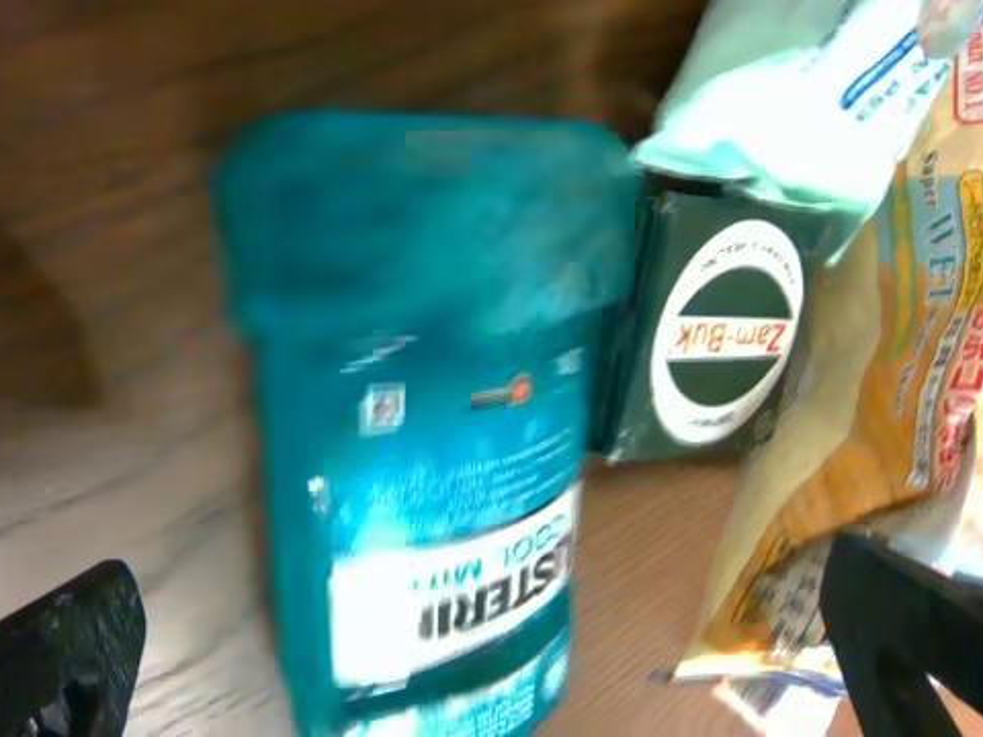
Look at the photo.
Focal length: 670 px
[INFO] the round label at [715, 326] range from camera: 0.16 metres
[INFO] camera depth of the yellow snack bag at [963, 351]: 0.15 metres
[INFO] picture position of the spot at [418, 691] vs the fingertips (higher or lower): Lower
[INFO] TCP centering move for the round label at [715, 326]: Right 0.06 metres / up 0.01 metres
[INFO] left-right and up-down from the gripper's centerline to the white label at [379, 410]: Left 0.01 metres / up 0.02 metres
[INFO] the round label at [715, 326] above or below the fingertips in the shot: Above
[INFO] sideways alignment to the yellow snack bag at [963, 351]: Right 0.11 metres
